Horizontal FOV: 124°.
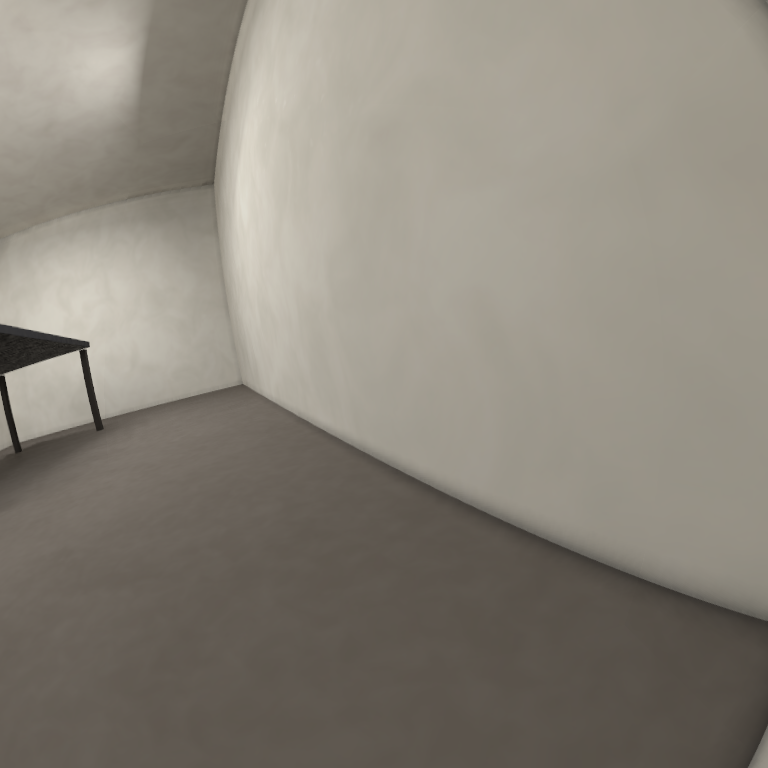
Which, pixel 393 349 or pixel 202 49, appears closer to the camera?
pixel 393 349

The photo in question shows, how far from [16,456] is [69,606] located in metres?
3.05

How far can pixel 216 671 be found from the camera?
26.8 cm

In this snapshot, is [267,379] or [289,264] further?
[267,379]

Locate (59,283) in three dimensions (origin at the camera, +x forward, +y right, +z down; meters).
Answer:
(3.076, -4.144, -1.283)

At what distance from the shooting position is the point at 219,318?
4163mm

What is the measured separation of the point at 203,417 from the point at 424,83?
2.22 m

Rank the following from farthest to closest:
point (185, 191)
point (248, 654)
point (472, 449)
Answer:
point (185, 191)
point (472, 449)
point (248, 654)

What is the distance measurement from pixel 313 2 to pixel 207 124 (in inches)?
117.04

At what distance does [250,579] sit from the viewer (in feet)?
1.47

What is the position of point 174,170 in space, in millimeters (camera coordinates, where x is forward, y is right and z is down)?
(3240, -2532, -2580)

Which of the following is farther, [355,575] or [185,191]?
[185,191]

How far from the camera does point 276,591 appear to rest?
41.6cm

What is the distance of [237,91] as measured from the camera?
1722 mm

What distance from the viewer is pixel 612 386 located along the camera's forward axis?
307 mm

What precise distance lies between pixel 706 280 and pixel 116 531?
1.06 meters

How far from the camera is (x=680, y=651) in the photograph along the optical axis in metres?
0.18

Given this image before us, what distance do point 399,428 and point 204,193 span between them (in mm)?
4804

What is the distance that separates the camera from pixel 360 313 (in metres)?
0.78

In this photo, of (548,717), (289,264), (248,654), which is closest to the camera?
(548,717)

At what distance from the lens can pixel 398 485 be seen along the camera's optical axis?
2.329 ft

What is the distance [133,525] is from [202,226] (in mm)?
4463

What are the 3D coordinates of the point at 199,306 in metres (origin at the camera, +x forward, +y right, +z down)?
(4.030, -2.340, -0.983)
